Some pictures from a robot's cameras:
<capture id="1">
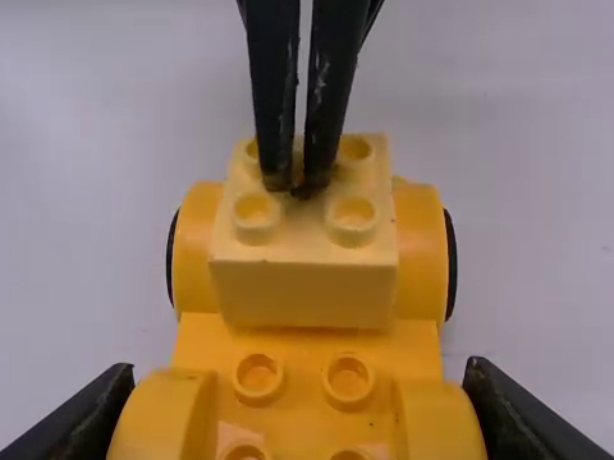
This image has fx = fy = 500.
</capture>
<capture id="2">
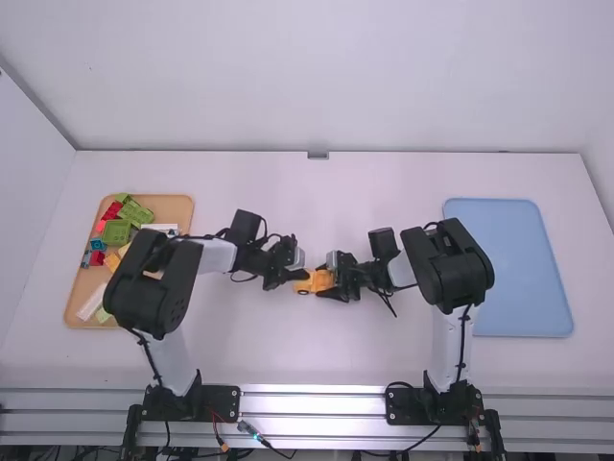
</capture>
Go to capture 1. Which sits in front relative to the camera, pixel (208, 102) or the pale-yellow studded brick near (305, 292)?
the pale-yellow studded brick near (305, 292)
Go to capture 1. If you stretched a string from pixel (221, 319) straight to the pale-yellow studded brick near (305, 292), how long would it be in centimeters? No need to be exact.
about 2cm
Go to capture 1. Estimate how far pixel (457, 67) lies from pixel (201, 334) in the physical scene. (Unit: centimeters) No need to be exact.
about 15cm
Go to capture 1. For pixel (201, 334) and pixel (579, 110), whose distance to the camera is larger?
pixel (579, 110)
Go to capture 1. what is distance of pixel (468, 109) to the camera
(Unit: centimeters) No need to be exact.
about 17cm
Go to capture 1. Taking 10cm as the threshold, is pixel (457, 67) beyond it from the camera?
yep
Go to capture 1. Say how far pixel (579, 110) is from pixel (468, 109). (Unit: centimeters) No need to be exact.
about 4cm
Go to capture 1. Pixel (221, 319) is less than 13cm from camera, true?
yep
